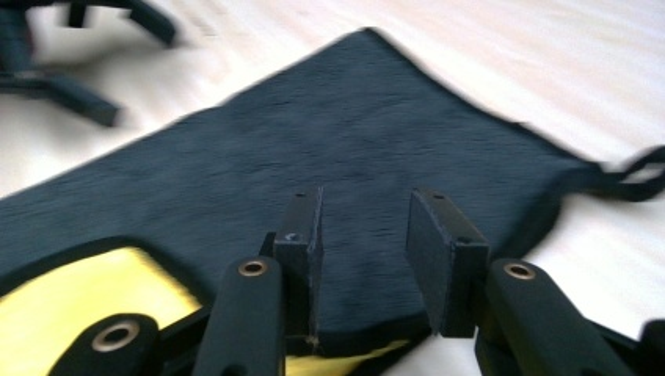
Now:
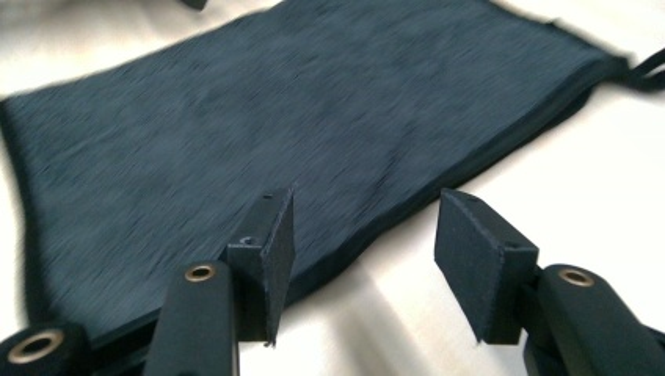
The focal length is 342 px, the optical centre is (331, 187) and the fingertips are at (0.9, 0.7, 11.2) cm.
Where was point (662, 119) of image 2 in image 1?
[644, 240]
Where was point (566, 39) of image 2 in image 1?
[537, 143]
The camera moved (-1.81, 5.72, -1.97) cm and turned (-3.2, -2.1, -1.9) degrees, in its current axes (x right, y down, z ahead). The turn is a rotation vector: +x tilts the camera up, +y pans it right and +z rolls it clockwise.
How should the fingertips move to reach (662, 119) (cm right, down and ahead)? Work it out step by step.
Same point in image 1: (644, 240)
Lens distortion: small
Without the rotation = (644, 240) rotated by (3.2, 2.1, 1.9) degrees = (663, 233)
Shift in y = 233 - 119 = 114 px
Pixels from centre = 233 - 187 = 46 px
Depth = (focal length * move down - pixels from centre * move ahead) / shift = (342 * 5.72 - 46 * (-1.97)) / 114 = (1956.24 - (-90.62)) / 114 = 2046.86 / 114 = 18.0 cm
Right of the camera = (x - centre x) * depth / focal length = (662 - 331) * 18.0 / 342 = 17.4 cm
Down from the camera = (y - centre y) * depth / focal length = (119 - 187) * 18.0 / 342 = -3.6 cm
From the fingertips = (right, down, depth) - fingertips = (17.4, -3.6, 18.0) - (0.9, 0.7, 11.2) = (16.5, -4.3, 6.8) cm
Between the fingers? no
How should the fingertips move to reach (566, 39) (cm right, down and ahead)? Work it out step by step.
Same point in image 1: (537, 143)
Lens distortion: small
Without the rotation = (537, 143) rotated by (3.2, 2.1, 1.9) degrees = (558, 129)
Shift in y = 129 - 39 = 90 px
Pixels from centre = 129 - 187 = -58 px
Depth = (focal length * move down - pixels from centre * move ahead) / shift = (342 * 5.72 - (-58) * (-1.97)) / 90 = (1956.24 - 114.26) / 90 = 1841.98 / 90 = 20.5 cm
Right of the camera ≈ 14.2 cm
Down from the camera ≈ -9.0 cm
From the fingertips = (right, down, depth) - fingertips = (14.2, -9.0, 20.5) - (0.9, 0.7, 11.2) = (13.3, -9.7, 9.3) cm
Between the fingers? no
